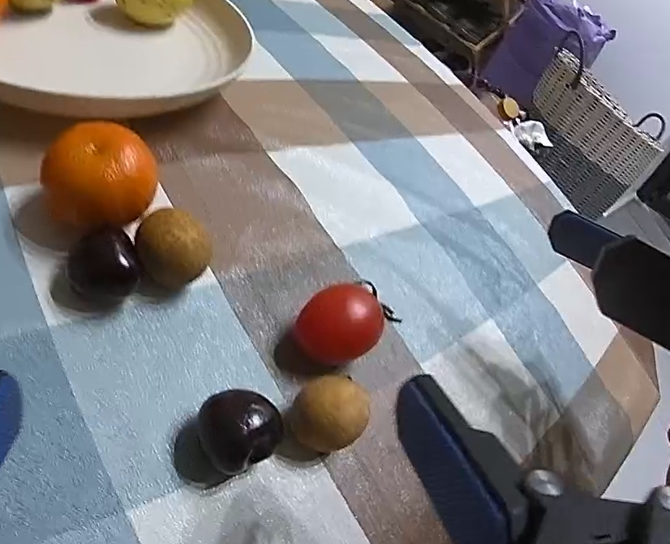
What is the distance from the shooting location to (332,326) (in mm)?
197

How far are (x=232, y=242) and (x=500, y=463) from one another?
0.171 metres

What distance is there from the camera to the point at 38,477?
128mm

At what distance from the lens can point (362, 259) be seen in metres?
0.265

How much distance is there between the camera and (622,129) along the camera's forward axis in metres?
1.121

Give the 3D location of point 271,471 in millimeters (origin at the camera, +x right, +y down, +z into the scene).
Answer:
(-20, 73, 171)

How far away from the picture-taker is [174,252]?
18.0 cm

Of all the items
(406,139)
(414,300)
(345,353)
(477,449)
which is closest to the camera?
(477,449)

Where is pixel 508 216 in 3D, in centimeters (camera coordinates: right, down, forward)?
(14.0, -4.1, 38.0)

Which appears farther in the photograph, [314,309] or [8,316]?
[314,309]

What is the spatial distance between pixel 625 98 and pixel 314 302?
200.4 cm

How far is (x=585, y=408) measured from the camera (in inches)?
11.27

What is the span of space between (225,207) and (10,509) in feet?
0.553

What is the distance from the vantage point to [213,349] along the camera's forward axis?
19.0cm

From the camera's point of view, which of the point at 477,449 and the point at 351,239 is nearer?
the point at 477,449

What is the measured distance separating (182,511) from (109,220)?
4.37 inches

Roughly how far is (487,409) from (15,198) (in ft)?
0.812

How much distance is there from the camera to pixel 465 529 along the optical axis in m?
0.082

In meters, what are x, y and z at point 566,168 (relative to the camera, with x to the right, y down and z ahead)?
(0.653, -0.264, 1.254)

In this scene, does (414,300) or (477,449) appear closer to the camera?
(477,449)

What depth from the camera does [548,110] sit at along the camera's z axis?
1220 mm

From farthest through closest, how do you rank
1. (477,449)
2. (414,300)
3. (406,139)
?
(406,139)
(414,300)
(477,449)

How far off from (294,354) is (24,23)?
0.272 metres
